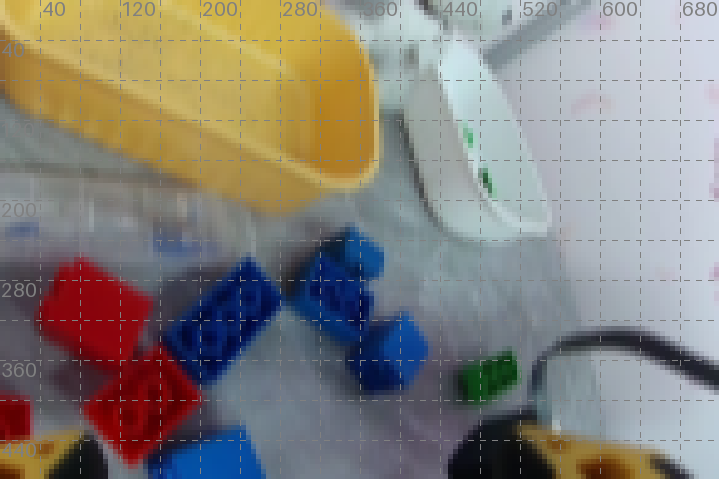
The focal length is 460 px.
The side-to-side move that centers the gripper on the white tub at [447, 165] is 122mm right.
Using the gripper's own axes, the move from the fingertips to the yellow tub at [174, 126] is 62mm left, 34mm up and 149mm forward.
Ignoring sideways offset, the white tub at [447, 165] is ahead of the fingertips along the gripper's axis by 304mm.
